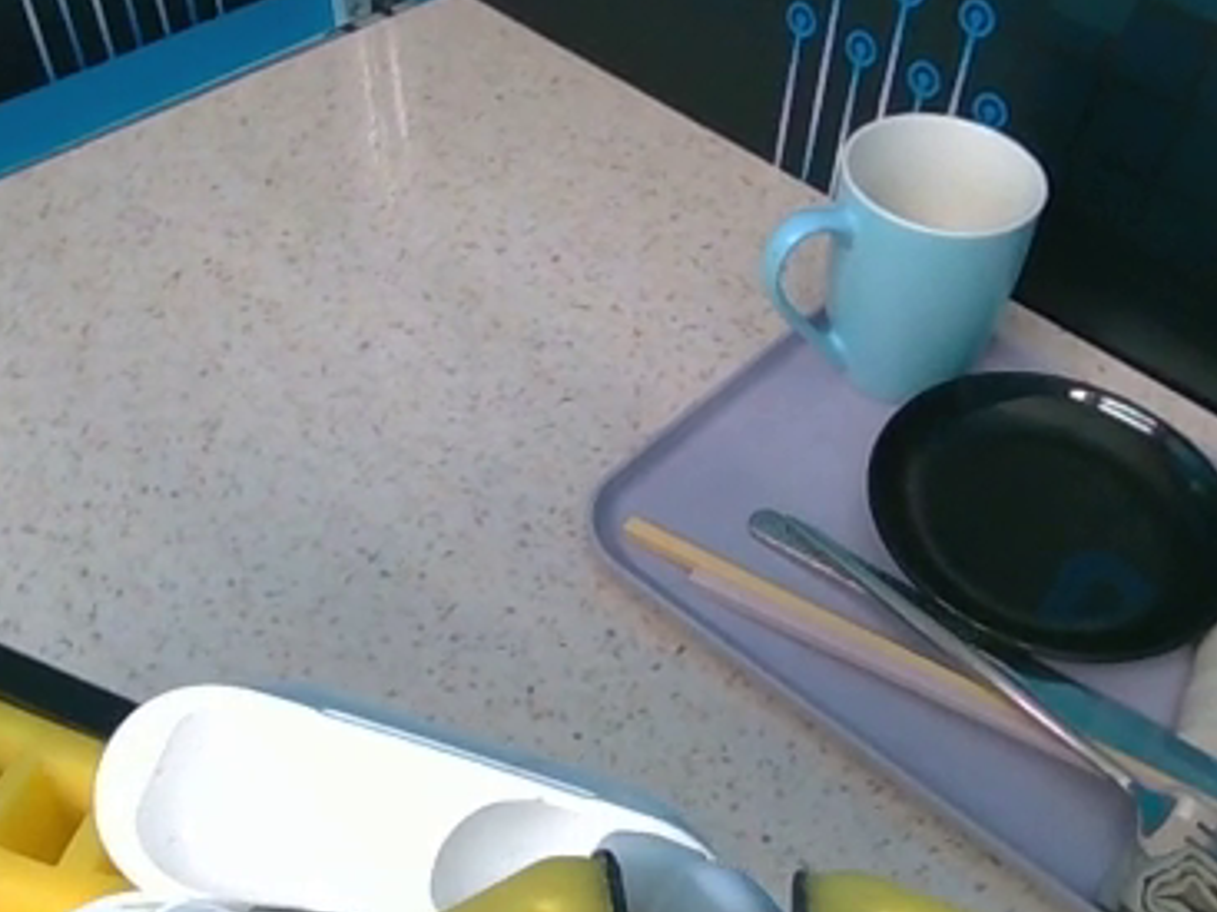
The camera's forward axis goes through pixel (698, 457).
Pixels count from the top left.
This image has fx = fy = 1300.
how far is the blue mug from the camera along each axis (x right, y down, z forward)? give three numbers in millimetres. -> (97, -71, 508)
